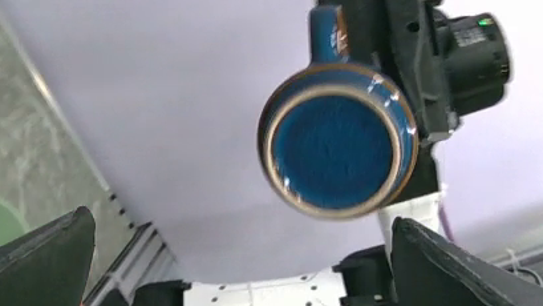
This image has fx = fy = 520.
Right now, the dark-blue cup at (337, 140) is 0.060 m from the gripper tips.
